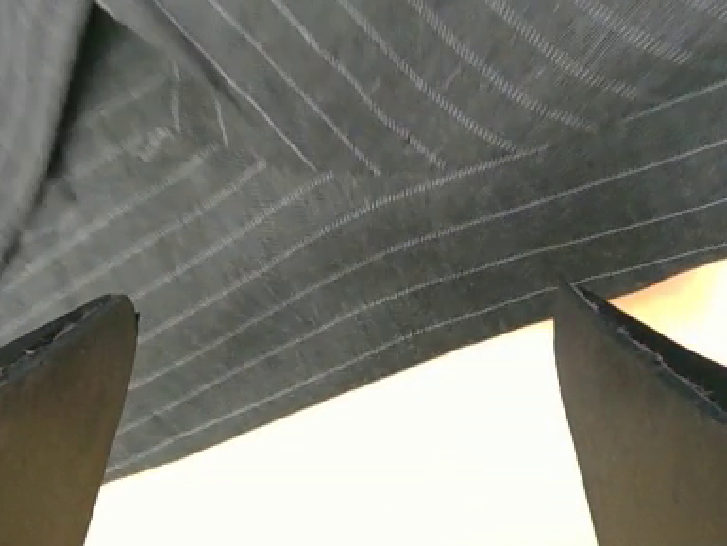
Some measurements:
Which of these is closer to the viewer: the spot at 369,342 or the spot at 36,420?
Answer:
Weighing the spot at 369,342 against the spot at 36,420 for camera distance, the nearer is the spot at 36,420.
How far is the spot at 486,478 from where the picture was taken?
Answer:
Along the camera's viewing axis, the spot at 486,478 is 20.4 cm out.
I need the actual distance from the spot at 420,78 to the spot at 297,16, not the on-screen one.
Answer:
The straight-line distance between the spot at 420,78 and the spot at 297,16 is 3.7 cm.
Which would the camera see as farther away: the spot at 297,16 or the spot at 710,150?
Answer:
Of the spot at 297,16 and the spot at 710,150, the camera is farther from the spot at 297,16.
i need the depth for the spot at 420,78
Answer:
From the lens, the spot at 420,78 is about 17.3 cm away.
